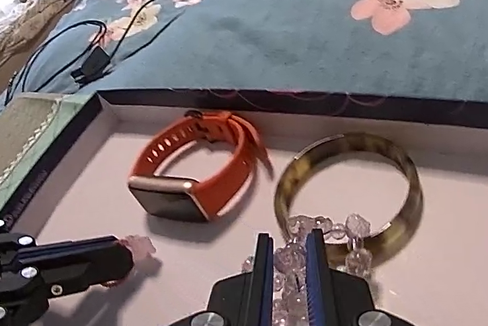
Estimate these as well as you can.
Suppose the robot wants the orange watch dead centre in its view. Should it rotate the camera left or right?
left
For the orange watch to be kept by the crop, which half of the frame should be trimmed off, right or left?
right
